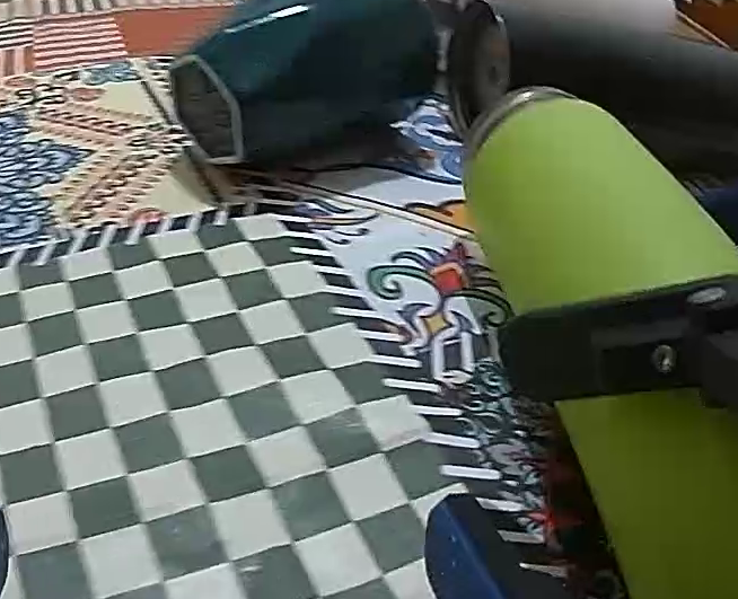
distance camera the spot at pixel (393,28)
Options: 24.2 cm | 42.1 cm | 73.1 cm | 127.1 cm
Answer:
24.2 cm
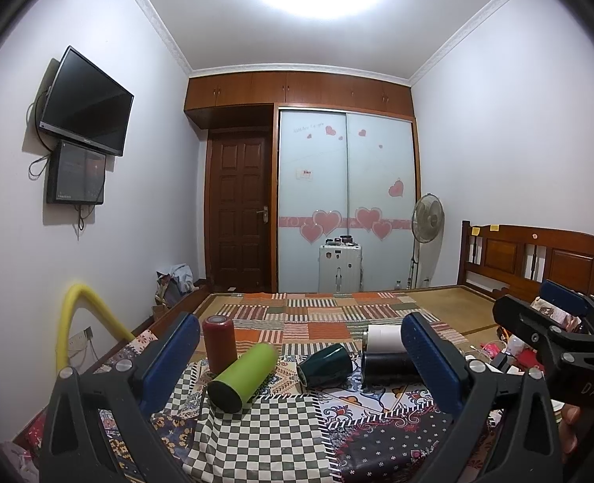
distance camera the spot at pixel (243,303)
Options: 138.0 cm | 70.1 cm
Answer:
138.0 cm
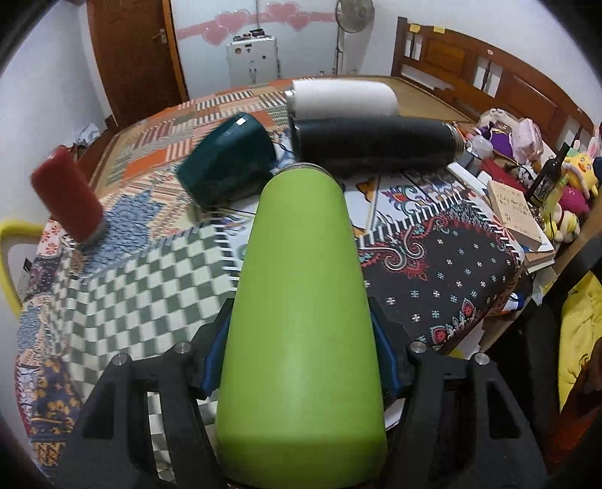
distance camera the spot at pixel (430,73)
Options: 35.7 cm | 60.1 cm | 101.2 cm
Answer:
101.2 cm
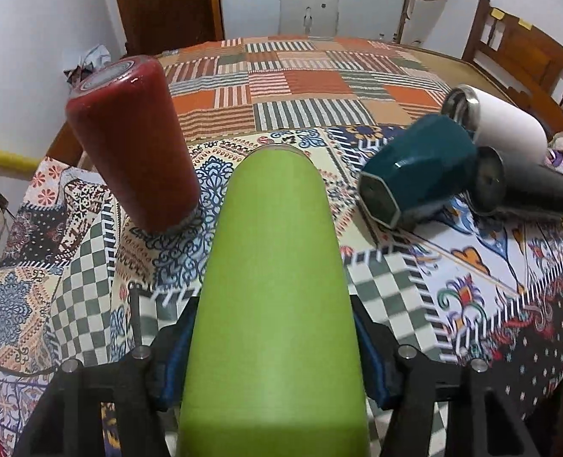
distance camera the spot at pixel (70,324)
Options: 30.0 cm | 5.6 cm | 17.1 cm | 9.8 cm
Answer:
17.1 cm
